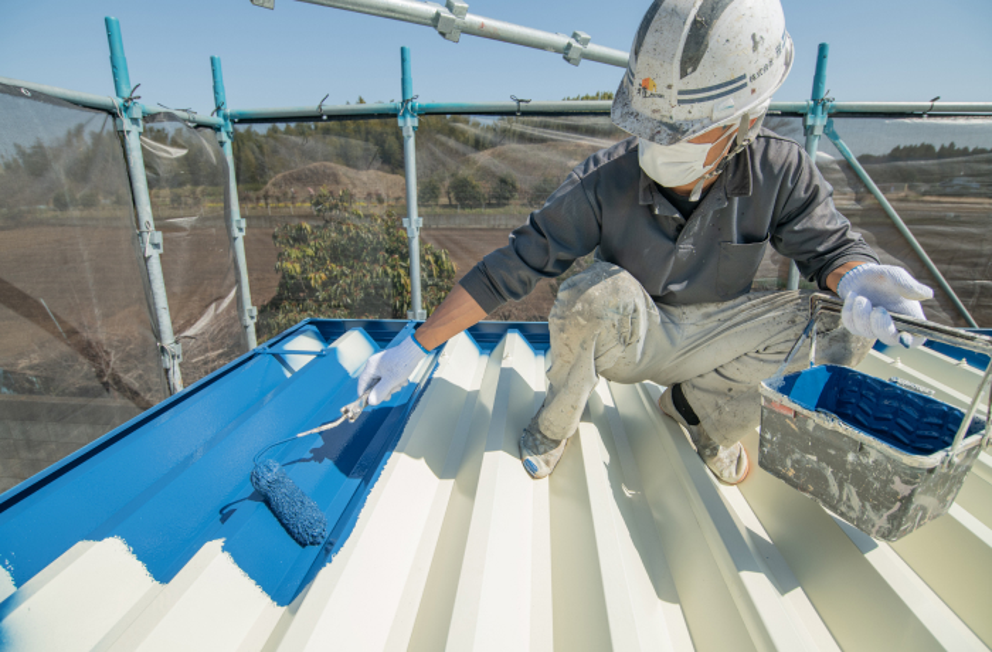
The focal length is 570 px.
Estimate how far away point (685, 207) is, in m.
1.173
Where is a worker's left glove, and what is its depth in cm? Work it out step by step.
Location: (880, 302)
Edge pixels: (839, 282), (924, 318)
Apparent size = √((924 − 839)² + (318 − 282)²) = 92 px
Actual size ≈ 15.9 cm
Depth = focal length × actual size / apparent size = 570 × 15.9 / 92 = 98.5 cm
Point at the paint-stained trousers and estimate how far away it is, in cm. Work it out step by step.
Location: (676, 349)
Edge pixels: (551, 349), (869, 346)
Apparent size = √((869 − 551)² + (349 − 346)²) = 318 px
Actual size ≈ 64.7 cm
Depth = focal length × actual size / apparent size = 570 × 64.7 / 318 = 116.0 cm
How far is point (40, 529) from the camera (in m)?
0.965
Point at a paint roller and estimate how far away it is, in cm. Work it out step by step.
Location: (291, 493)
Edge pixels: (282, 526), (370, 387)
Apparent size = √((370 − 282)² + (526 − 387)²) = 165 px
Actual size ≈ 30.2 cm
Depth = focal length × actual size / apparent size = 570 × 30.2 / 165 = 104.3 cm
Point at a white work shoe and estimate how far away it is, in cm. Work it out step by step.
Location: (709, 448)
Edge pixels: (659, 397), (743, 479)
Apparent size = √((743 − 659)² + (479 − 397)²) = 117 px
Actual size ≈ 24.1 cm
Depth = focal length × actual size / apparent size = 570 × 24.1 / 117 = 117.4 cm
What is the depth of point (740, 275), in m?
1.200
